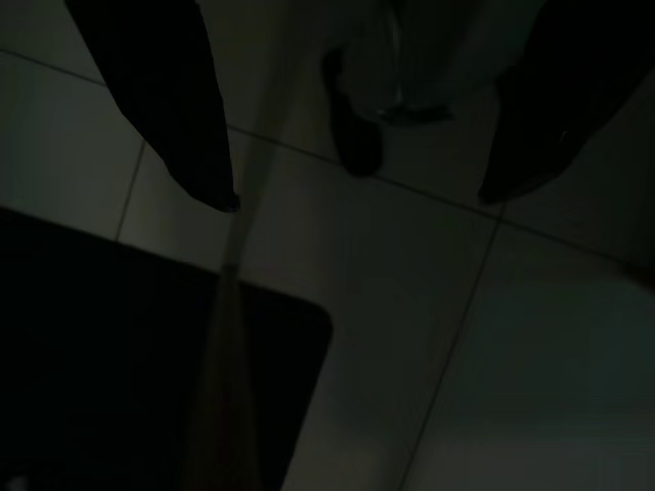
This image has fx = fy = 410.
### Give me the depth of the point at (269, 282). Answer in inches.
~26.0 inches

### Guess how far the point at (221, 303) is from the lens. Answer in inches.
~19.9 inches

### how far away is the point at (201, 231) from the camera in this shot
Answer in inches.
~25.4 inches

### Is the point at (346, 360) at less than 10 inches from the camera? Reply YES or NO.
NO

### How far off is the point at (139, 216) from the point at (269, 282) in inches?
~9.2 inches

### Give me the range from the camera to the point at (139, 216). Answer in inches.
~25.3 inches

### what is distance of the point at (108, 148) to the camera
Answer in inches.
~24.7 inches

